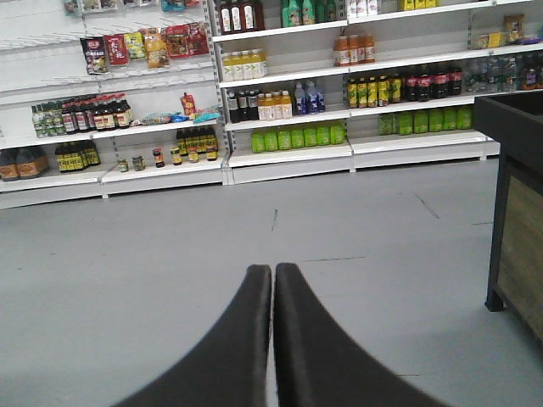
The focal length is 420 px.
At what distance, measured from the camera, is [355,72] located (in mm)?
3097

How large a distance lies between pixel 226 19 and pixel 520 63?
202.9 cm

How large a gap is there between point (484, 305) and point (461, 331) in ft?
0.593

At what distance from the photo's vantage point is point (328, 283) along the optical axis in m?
1.764

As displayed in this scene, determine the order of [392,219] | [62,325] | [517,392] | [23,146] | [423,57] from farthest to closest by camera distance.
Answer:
1. [23,146]
2. [423,57]
3. [392,219]
4. [62,325]
5. [517,392]

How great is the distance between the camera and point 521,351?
1307 millimetres

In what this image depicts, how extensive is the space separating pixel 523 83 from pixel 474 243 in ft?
5.183

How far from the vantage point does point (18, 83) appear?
3.230 m

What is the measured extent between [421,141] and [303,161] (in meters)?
0.849

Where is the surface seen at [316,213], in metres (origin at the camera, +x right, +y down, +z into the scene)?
(0.267, 0.134, 2.435)

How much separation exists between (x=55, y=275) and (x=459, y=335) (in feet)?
6.006

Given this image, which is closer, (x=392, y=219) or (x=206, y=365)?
(x=206, y=365)

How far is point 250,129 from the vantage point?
3295 millimetres

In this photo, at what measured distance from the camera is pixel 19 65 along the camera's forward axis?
3.179 meters

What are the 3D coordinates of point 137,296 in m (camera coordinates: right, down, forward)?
(-0.577, 0.465, 1.847)

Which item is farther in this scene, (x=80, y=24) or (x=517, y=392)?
(x=80, y=24)

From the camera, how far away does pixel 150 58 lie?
312.0 cm

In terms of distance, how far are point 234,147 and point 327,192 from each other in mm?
1015

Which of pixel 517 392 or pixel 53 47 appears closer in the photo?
pixel 517 392

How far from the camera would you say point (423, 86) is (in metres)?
2.917

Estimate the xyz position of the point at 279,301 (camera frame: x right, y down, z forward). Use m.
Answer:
(0.002, 0.027, 0.102)

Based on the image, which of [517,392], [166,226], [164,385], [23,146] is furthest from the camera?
[23,146]

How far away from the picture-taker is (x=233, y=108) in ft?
10.088
